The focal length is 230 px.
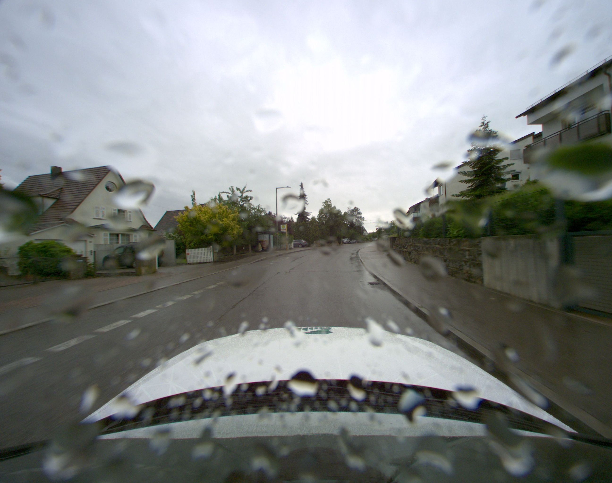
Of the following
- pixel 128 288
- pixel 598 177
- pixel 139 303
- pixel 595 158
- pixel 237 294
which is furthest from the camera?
pixel 595 158

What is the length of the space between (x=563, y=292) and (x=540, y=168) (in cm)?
1593

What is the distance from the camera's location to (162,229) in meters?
40.8

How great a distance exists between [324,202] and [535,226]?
52.6 m

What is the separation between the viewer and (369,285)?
7535 mm

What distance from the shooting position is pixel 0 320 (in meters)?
4.29

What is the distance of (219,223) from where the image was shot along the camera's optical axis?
16264 millimetres

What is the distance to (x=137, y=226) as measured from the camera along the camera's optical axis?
1085 inches

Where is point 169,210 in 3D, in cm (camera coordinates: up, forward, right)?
(562, 4418, -2718)

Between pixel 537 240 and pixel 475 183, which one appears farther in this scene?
pixel 475 183

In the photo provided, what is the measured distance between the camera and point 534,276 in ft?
16.0

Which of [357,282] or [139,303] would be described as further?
[357,282]

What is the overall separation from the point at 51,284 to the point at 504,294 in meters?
14.9

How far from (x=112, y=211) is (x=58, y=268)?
1666 cm

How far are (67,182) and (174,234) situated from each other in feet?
37.2

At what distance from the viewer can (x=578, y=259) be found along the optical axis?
13.6ft

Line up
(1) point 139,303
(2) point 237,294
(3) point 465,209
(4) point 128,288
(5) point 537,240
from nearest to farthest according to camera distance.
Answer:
(5) point 537,240
(1) point 139,303
(2) point 237,294
(4) point 128,288
(3) point 465,209

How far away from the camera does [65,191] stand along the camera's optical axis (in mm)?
23530

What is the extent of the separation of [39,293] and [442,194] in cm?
3639

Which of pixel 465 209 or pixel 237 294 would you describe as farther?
pixel 465 209

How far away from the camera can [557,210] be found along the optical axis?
4415 millimetres

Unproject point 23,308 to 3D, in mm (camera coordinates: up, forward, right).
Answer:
(-1475, 4999, -6272)

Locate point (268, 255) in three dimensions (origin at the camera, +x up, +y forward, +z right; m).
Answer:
(-1.30, 20.26, -3.68)
